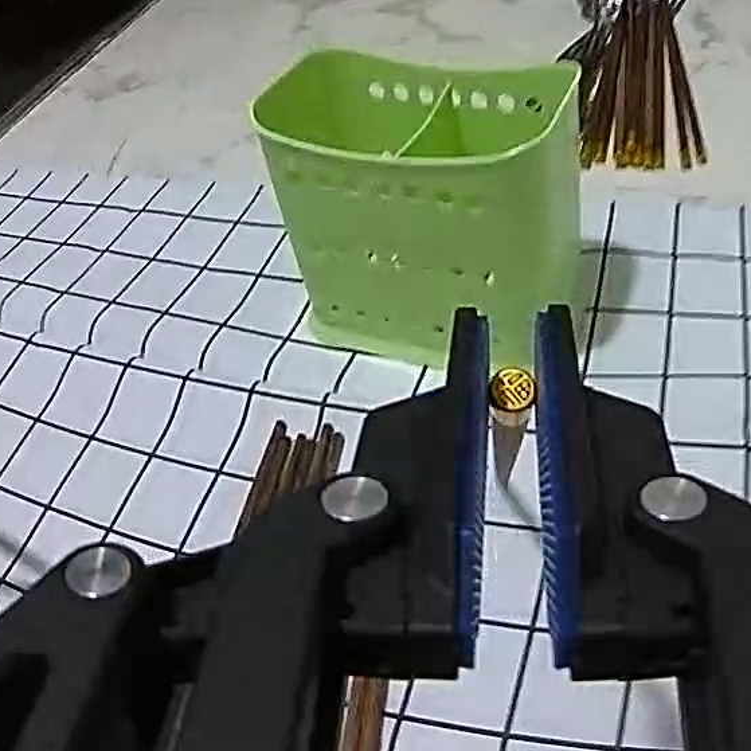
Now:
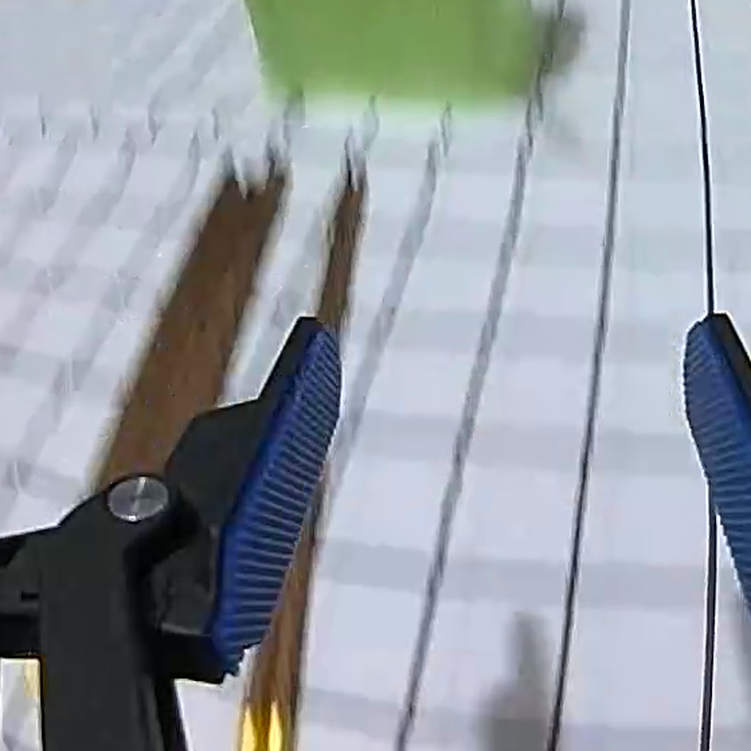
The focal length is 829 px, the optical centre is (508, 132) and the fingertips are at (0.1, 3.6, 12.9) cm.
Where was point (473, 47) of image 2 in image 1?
[523, 297]
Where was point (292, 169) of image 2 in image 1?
[341, 417]
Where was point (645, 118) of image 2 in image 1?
[690, 356]
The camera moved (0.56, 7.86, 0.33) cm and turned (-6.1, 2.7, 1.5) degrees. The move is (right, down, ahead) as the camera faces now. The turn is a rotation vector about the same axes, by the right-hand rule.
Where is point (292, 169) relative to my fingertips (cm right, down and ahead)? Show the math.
Same point in image 1: (341, 417)
Lens distortion: too large to triangulate
Estimated depth ≈ 37.3 cm
Right of the camera ≈ -10.0 cm
Down from the camera ≈ 1.7 cm
Offset = (right, down, depth) - fingertips = (-10.0, 1.7, 37.3) - (0.1, 3.6, 12.9) = (-10.1, -1.9, 24.4) cm
Is that point where the fingertips would close? no
